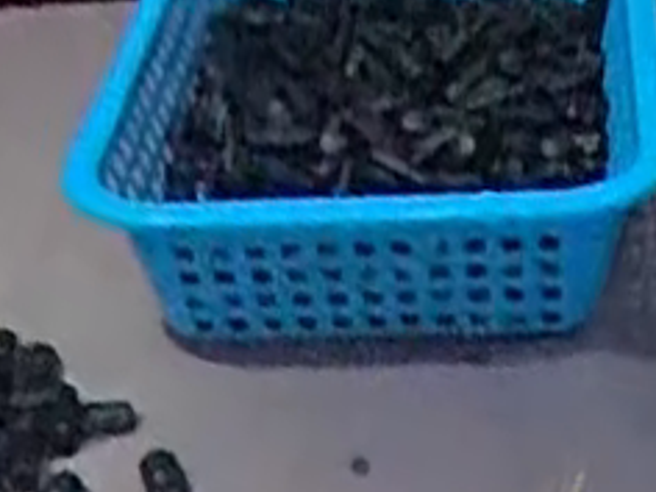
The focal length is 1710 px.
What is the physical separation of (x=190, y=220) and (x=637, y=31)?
196 millimetres

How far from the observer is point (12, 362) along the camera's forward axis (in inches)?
25.33

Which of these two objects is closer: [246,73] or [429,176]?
[429,176]

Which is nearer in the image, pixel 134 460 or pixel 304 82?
pixel 134 460

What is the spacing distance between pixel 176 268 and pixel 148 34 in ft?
0.43

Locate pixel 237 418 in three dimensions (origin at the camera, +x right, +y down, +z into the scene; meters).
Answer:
(-0.033, 0.062, 0.618)

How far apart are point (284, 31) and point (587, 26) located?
0.431 feet

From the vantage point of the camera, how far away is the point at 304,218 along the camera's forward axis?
0.61 m

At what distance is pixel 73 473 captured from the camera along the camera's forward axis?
1.972ft

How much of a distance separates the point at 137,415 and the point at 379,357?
0.10 m

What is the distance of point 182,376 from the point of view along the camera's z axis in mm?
648

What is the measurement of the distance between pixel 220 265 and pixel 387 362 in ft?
0.25

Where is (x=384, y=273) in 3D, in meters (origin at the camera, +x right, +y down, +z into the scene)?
(0.021, 0.010, 0.627)

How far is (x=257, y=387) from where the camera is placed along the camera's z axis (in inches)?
25.06

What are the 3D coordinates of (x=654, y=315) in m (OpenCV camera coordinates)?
(0.125, 0.026, 0.651)

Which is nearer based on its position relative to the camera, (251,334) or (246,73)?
(251,334)

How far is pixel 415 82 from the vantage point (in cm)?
70.0

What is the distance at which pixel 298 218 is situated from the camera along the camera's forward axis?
61.1 cm

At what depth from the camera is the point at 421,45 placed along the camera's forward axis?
2.389ft

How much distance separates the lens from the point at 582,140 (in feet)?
2.22

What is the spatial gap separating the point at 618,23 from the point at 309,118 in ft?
0.42
